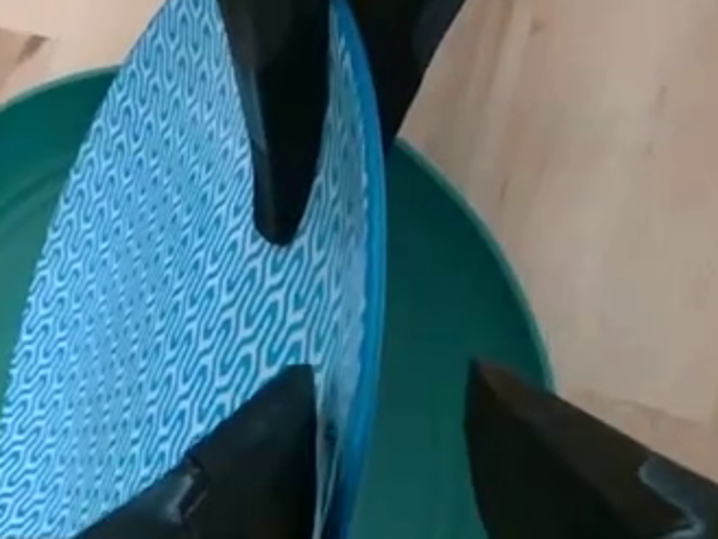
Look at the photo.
As far as I can tell, the point at (603,380) is 0.238 m from the camera.
The point at (686,55) sits 0.248 m from the camera.
The camera sees the point at (542,145) at a depth of 0.249 m.
As for the point at (313,446) and the point at (677,210), the farther away is the point at (677,210).
The image puts the point at (590,180) at a depth of 0.246 m.
The distance separating the point at (605,415) and the point at (542,145) is roughly 0.094 m.
Along the camera's viewing axis, the point at (605,415) is 0.237 m out.
